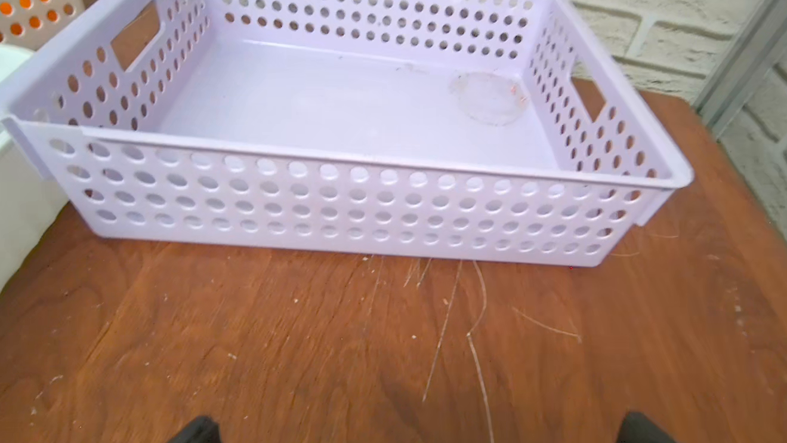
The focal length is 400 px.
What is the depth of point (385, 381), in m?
0.195
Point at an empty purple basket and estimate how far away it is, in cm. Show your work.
Position in the image: (350, 217)
Endpoints: (8, 77), (655, 117)
Apparent span = sqrt((655 - 8)^2 + (117 - 77)^2) = 648 px
Physical span ≈ 32.7 cm
Distance = focal length * physical span / apparent span = 400 * 32.7 / 648 = 20.2 cm
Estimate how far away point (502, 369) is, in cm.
20.8
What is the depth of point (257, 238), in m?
0.212
